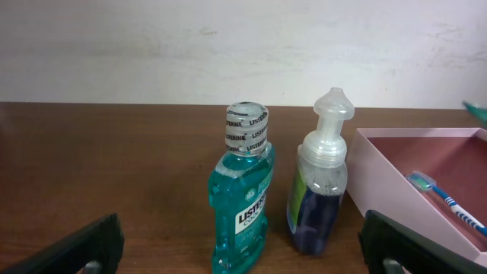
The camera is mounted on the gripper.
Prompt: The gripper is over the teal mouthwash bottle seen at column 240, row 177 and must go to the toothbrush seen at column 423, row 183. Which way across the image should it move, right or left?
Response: Right.

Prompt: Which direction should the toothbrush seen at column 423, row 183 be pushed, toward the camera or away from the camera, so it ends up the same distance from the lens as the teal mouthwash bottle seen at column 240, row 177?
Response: Toward the camera.

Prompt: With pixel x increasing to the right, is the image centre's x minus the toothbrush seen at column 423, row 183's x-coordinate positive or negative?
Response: Negative.

